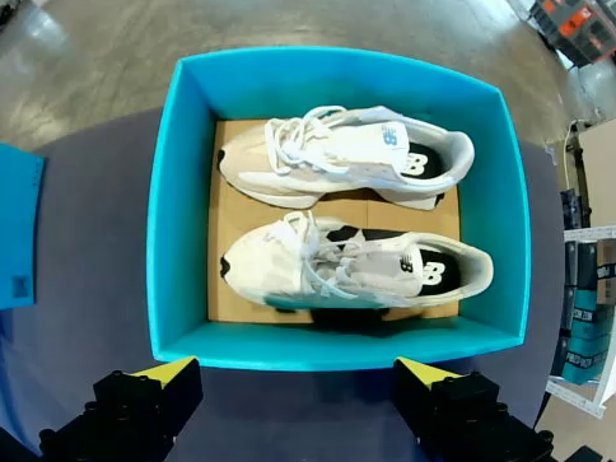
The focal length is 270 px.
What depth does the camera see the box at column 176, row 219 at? The depth is 23.9cm.
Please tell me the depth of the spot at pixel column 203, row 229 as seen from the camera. 31.5cm, roughly.
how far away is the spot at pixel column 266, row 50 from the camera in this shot It's 22.2cm away.
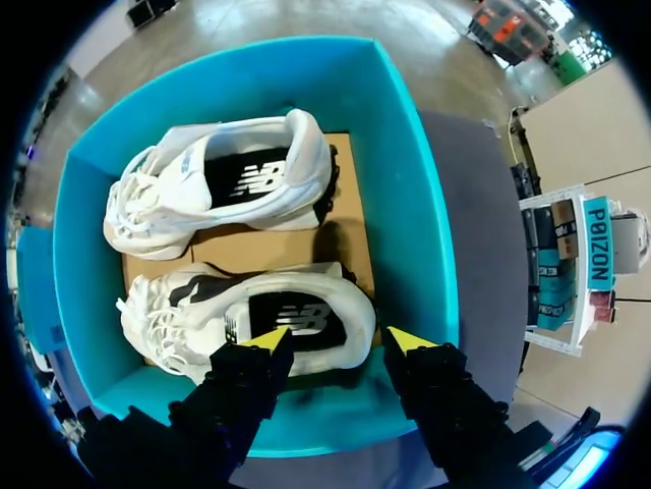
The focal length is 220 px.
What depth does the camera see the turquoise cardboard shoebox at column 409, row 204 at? The depth is 13.6cm.
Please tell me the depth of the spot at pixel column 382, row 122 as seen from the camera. 14.3cm, roughly.
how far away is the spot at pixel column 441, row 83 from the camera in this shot It's 111.1cm away.
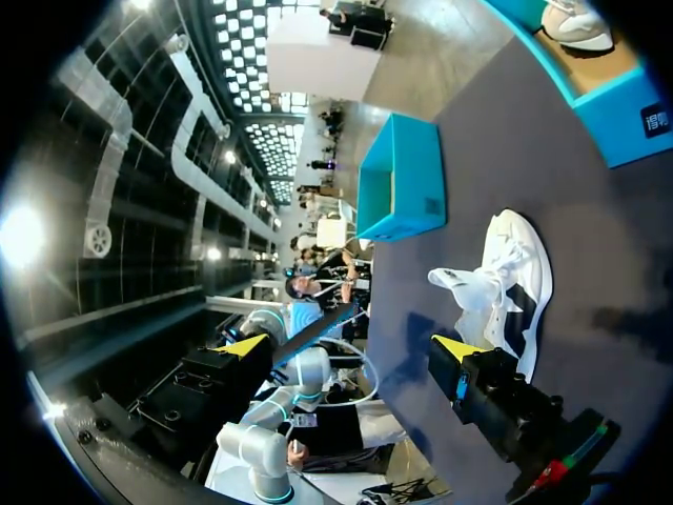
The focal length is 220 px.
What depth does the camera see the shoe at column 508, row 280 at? The depth is 23.4cm.
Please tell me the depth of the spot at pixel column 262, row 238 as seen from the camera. 757.5cm, roughly.
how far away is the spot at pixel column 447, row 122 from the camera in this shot It's 46.8cm away.
